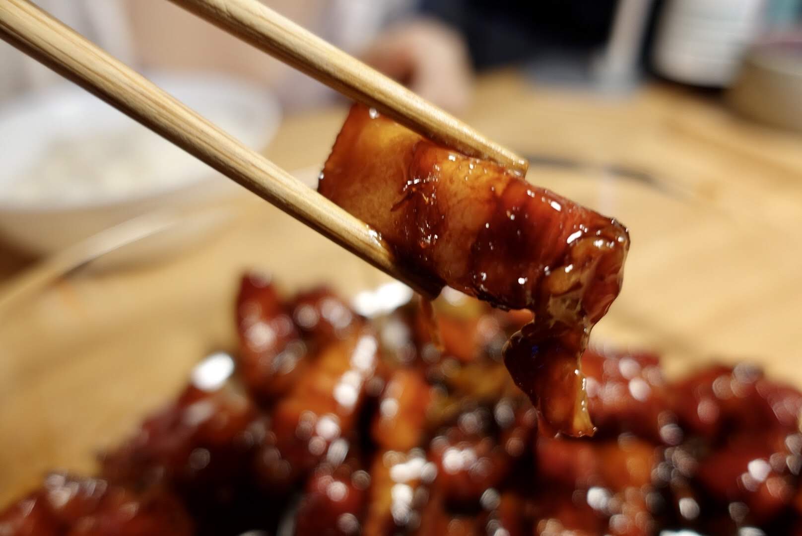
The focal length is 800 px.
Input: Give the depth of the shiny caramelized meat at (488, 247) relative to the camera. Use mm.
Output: 112
